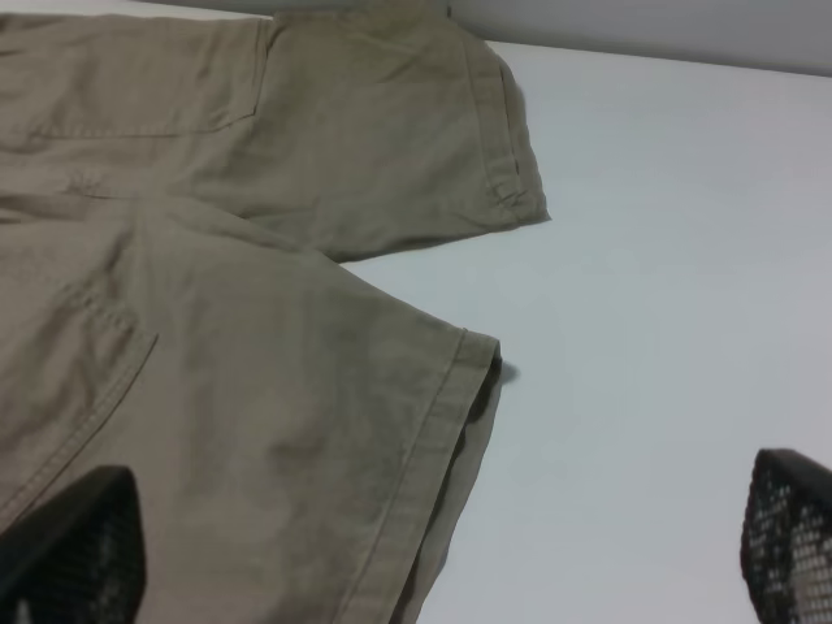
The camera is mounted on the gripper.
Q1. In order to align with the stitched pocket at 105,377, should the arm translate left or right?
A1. left

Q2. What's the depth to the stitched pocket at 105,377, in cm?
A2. approximately 42.1 cm

